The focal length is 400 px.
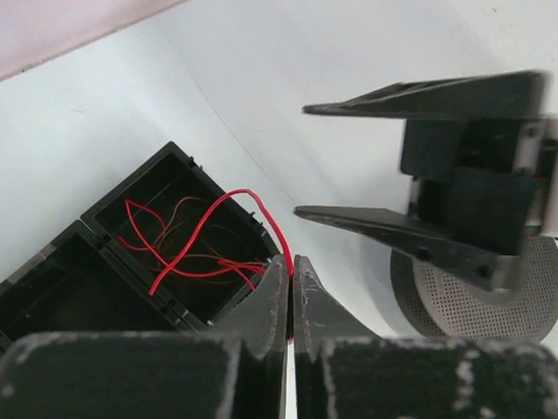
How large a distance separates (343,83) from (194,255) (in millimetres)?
320

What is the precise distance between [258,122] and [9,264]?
0.335 m

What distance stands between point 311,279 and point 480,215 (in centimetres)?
14.7

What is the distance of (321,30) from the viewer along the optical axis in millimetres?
592

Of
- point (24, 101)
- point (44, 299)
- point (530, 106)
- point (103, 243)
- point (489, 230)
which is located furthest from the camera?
point (24, 101)

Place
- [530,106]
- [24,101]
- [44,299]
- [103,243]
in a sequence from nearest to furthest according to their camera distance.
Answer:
[530,106] → [103,243] → [44,299] → [24,101]

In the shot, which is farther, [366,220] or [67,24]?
[67,24]

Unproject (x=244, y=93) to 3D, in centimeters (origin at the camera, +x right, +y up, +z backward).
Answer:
(-4.7, 15.8, -54.5)

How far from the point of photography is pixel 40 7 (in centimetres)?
45.8

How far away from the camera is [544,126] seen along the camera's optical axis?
193 millimetres

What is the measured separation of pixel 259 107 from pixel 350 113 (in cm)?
33.6

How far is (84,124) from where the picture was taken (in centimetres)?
50.1

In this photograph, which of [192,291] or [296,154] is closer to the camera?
[192,291]

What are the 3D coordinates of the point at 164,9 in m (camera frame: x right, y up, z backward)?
(-0.160, 0.278, -0.561)

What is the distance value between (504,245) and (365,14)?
52.0 cm

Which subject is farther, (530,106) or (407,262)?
(407,262)

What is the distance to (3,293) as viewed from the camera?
0.366 meters

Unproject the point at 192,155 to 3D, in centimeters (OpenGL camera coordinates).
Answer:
(-10.9, 6.9, -51.0)

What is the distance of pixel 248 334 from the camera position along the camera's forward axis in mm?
77

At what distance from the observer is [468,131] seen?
22.8 centimetres

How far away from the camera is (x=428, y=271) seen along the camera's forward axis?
44.5 centimetres

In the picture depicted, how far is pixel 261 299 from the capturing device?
99 mm

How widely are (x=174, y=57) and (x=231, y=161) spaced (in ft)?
0.545
